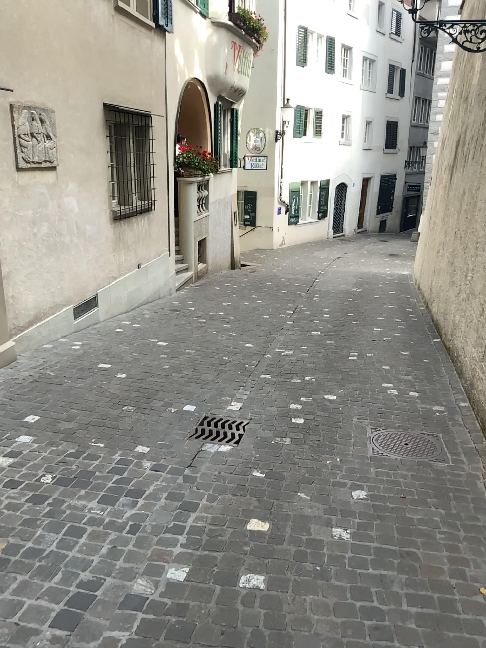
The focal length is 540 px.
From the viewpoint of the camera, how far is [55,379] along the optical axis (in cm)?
467

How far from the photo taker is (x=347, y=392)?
15.4 ft

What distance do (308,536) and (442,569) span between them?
0.61 m

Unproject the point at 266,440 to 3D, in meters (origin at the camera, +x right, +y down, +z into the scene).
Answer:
(0.17, 0.86, 3.74)

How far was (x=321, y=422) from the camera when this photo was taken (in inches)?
161

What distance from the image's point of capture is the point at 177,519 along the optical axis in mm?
2732

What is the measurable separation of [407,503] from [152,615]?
154 centimetres

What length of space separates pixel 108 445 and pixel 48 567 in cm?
124

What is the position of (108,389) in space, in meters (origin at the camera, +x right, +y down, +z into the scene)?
(-1.12, 0.61, 4.53)

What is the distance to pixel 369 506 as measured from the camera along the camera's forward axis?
291 cm

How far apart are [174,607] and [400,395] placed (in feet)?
10.1

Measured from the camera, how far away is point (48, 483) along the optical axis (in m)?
2.98

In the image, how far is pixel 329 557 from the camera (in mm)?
2447

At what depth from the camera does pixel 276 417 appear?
4160 mm

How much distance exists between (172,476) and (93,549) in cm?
79

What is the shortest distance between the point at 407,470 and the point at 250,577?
1.46 metres

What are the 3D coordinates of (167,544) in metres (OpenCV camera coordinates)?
(-0.35, 1.06, 2.52)

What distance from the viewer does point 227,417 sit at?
4.13 m
